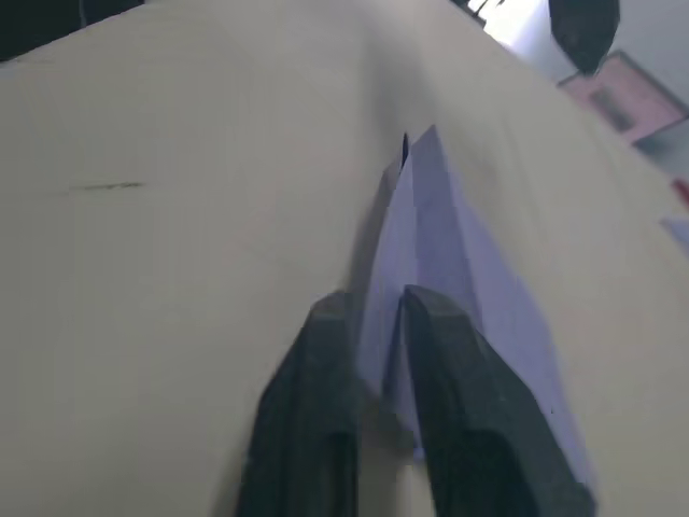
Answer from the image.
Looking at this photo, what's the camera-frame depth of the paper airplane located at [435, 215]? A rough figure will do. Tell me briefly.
Maybe 16 cm.
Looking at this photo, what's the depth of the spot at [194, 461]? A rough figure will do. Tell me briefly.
Maybe 8 cm.
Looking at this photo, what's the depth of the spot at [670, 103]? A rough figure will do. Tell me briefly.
Maybe 93 cm.
